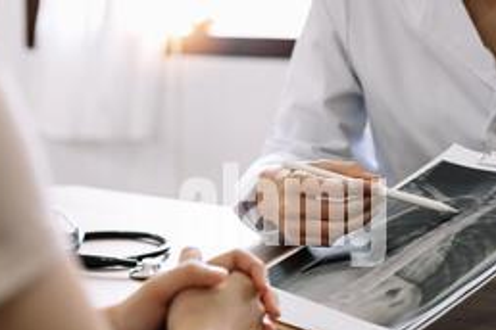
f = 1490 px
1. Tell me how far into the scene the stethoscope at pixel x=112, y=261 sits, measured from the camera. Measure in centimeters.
138 cm
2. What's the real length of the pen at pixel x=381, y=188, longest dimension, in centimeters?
16 cm
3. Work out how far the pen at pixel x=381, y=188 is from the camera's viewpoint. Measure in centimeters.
133 cm
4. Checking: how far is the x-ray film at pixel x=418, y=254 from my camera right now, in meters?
1.24 m
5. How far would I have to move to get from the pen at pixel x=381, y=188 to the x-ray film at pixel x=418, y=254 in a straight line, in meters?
0.11 m
